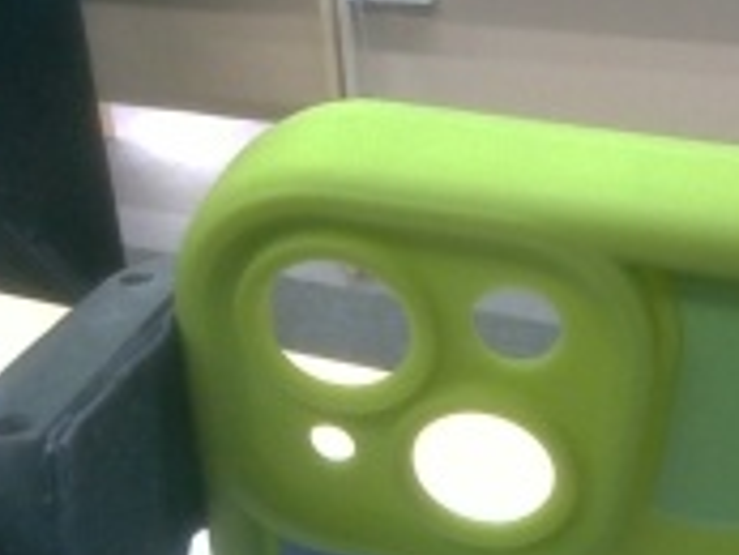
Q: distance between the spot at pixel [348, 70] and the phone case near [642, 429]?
around 68.9 inches
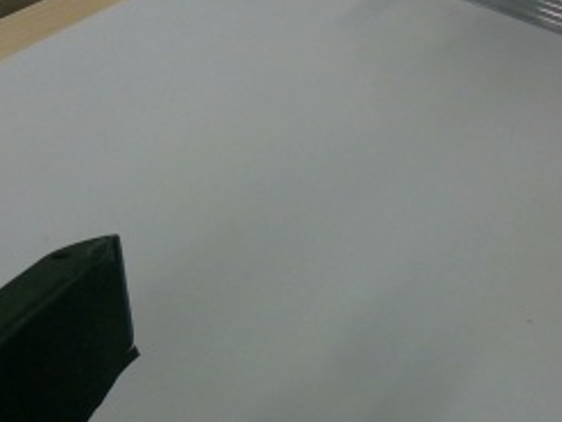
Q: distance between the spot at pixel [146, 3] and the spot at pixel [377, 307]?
around 11.9 inches
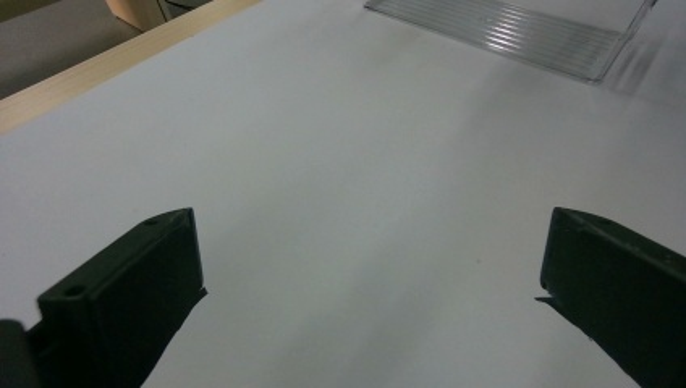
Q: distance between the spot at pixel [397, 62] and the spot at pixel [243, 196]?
around 7.8 inches
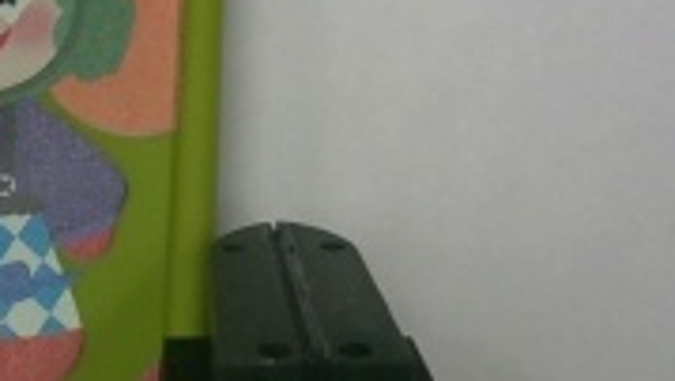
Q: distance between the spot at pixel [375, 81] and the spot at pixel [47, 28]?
around 2.0 inches
